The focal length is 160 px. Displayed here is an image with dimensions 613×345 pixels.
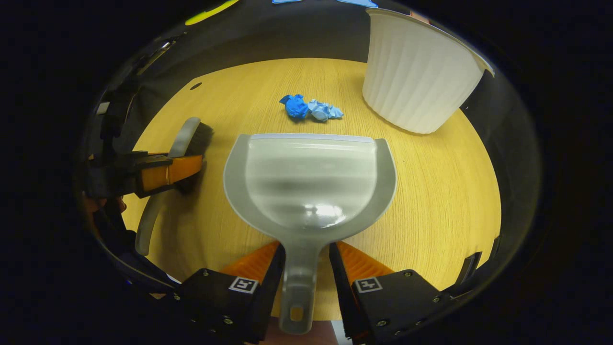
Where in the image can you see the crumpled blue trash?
(310, 109)

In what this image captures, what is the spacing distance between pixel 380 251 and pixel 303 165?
152 mm

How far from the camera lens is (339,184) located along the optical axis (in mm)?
172

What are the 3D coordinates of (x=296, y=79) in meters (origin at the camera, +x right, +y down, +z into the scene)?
(-0.025, -0.255, 0.290)

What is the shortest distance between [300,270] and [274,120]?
23.9cm

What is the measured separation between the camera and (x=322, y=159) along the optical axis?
18.0 cm

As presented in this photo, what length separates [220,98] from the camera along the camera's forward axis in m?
0.281

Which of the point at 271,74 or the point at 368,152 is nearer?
the point at 368,152

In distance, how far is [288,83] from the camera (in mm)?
284

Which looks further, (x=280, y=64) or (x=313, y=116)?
(x=280, y=64)

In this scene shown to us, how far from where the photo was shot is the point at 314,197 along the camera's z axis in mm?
169

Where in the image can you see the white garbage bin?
(416, 72)

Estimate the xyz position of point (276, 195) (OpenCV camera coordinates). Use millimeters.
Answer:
(-36, 25, 171)

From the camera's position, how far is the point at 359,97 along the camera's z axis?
256mm

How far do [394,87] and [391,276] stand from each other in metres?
0.245

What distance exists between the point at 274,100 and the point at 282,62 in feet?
0.816

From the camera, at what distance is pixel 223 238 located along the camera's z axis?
0.163m

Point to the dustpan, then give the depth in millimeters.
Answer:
(309, 179), 175 millimeters

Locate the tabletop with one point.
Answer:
(445, 191)

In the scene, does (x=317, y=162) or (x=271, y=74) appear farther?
(x=271, y=74)

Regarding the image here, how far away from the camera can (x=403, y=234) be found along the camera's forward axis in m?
0.156
